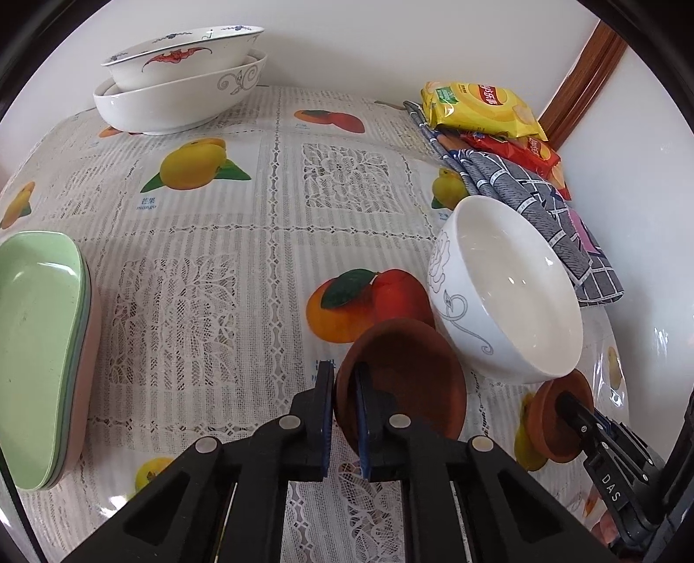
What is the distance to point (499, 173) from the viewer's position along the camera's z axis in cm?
22.3

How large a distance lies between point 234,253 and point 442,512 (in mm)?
158

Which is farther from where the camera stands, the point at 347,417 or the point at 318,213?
the point at 318,213

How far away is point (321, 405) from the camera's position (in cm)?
8.3

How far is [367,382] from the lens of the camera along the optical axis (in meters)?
0.097

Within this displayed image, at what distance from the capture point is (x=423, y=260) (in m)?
0.193

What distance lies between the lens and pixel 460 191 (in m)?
0.258

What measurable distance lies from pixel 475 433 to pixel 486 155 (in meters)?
0.267

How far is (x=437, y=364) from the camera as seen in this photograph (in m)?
0.128

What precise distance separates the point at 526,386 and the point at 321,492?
16.8cm

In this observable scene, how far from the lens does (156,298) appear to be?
0.124 metres

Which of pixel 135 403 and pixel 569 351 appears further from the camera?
pixel 569 351

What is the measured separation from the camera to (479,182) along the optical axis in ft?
0.798

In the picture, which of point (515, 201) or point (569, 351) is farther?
point (515, 201)

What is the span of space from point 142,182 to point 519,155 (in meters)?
0.465

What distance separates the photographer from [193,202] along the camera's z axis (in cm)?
16.3

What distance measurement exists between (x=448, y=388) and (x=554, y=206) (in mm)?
307

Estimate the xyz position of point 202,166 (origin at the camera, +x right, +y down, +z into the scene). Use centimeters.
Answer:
(-11.3, -9.4, 17.8)

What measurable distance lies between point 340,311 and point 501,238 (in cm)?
12.7

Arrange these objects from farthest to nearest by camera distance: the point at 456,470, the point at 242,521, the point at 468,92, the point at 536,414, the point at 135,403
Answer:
the point at 468,92
the point at 536,414
the point at 135,403
the point at 456,470
the point at 242,521

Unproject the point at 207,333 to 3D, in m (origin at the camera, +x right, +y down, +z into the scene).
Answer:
(-0.072, 0.026, 0.124)

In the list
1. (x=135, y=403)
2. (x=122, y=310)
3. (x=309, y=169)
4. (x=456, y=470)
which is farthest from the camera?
(x=309, y=169)

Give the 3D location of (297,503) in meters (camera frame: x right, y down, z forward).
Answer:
(-0.023, 0.104, 0.094)
